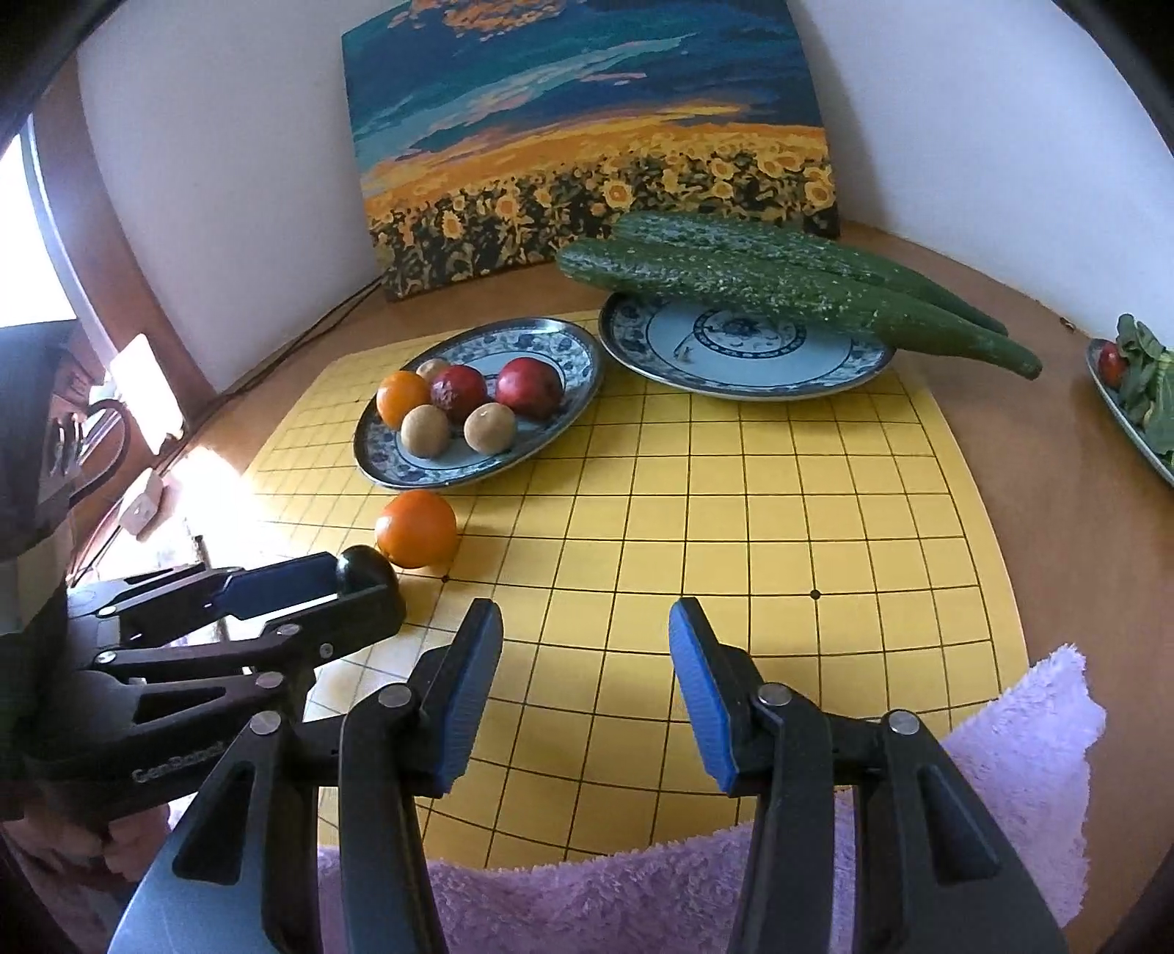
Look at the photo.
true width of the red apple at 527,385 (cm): 3.2
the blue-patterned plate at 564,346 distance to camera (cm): 25.6
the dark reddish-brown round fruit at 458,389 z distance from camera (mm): 213
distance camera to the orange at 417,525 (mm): 161
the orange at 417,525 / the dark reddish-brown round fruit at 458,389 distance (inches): 3.2
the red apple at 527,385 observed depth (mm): 200
